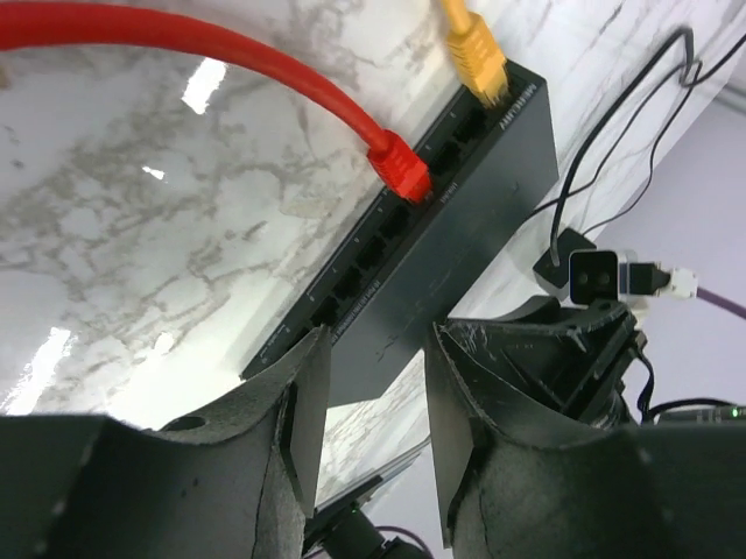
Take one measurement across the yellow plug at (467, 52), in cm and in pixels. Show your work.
True span ≈ 1.4 cm
Endpoints: (452, 61), (493, 38)
Span in the image = √((493 - 452)² + (61 - 38)²) = 47 px
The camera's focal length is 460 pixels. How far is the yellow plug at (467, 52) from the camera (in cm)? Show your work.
Depth = focal length × true span / span in the image = 460 × 1.4 / 47 = 13.7 cm
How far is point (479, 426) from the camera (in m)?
0.074
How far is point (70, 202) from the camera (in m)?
0.093
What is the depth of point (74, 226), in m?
0.097
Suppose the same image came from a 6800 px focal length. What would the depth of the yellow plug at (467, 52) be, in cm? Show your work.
Depth = focal length × true span / span in the image = 6800 × 1.4 / 47 = 202.6 cm
